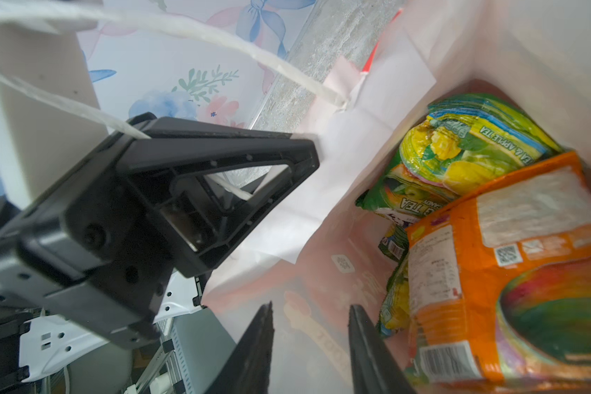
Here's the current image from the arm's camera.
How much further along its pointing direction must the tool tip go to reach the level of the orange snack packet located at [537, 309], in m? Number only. 0.020
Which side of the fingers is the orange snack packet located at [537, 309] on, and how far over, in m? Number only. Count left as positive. -0.121
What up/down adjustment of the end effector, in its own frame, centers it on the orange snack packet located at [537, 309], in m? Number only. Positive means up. -0.023
